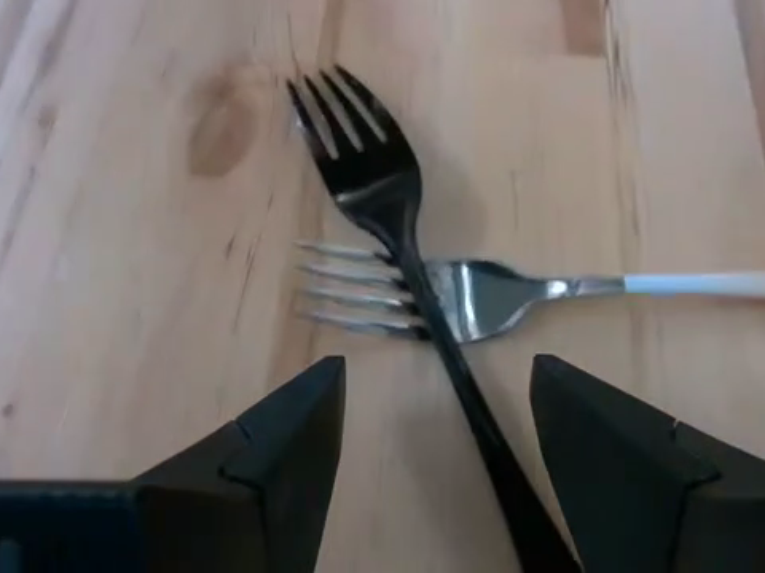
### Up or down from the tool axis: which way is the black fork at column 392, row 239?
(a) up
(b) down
a

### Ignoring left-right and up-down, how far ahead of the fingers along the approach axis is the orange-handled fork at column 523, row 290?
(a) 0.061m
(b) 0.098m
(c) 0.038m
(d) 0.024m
d

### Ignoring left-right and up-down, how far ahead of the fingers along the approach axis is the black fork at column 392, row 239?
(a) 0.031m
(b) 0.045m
a

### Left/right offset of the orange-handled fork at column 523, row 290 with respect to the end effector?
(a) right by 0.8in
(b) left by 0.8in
a

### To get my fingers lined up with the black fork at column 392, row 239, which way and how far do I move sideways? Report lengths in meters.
Left by 0.012m.

